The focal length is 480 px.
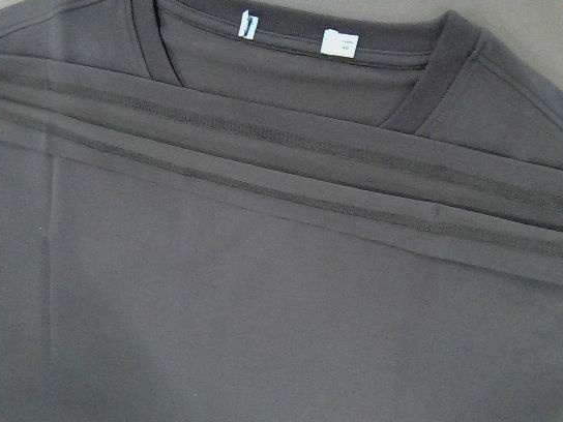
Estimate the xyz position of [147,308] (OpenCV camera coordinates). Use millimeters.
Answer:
(-100, 73, 357)

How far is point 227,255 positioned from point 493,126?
183 mm

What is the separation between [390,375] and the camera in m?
0.323

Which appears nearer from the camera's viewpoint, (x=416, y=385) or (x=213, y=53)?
(x=213, y=53)

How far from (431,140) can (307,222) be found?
0.294 ft

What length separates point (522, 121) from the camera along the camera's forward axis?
0.259m

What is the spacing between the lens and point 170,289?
1.138ft

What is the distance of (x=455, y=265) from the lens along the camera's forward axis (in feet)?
0.954

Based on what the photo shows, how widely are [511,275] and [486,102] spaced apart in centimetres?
10.3

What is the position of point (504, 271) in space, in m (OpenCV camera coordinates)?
(0.131, 0.036, 0.285)

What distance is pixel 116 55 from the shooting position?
0.305m

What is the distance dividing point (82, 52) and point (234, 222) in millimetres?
150

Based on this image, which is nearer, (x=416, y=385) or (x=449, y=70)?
(x=449, y=70)

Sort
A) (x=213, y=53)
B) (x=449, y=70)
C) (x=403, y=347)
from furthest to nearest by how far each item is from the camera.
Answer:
(x=403, y=347) → (x=213, y=53) → (x=449, y=70)

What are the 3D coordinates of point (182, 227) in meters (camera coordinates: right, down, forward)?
(-0.068, 0.011, 0.330)

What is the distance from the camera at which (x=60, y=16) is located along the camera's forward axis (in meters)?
0.306

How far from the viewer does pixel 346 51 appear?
0.271 m

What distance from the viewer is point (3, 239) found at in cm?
37.3

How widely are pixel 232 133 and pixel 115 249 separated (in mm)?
128

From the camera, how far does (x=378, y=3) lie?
260mm

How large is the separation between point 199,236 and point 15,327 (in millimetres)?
194

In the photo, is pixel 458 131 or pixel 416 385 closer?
pixel 458 131

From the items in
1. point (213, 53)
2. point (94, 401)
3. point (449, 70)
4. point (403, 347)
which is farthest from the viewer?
point (94, 401)
